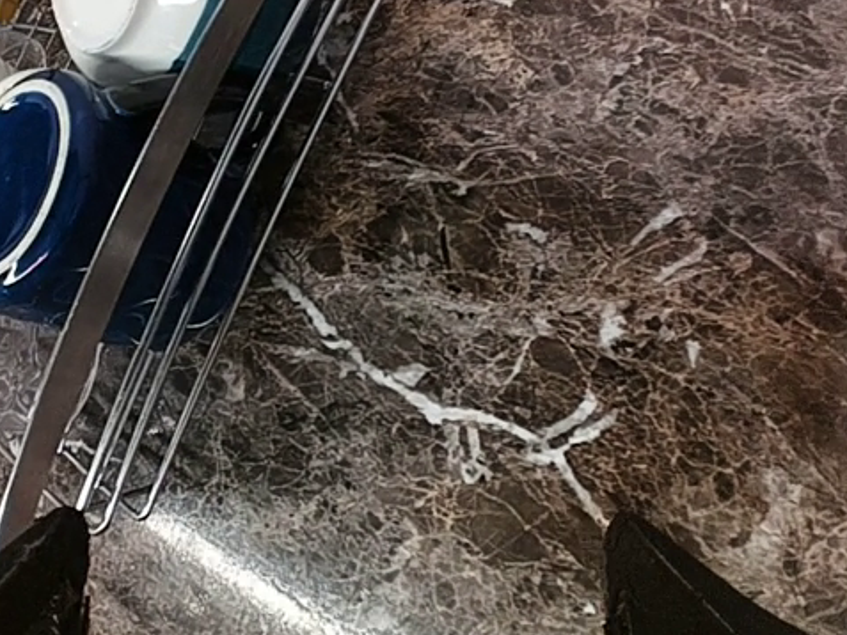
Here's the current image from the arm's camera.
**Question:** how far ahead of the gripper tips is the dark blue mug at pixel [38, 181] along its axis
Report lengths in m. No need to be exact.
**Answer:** 0.10 meters

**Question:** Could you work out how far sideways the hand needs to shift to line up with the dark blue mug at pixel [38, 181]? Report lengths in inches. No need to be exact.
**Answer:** 4 inches to the left

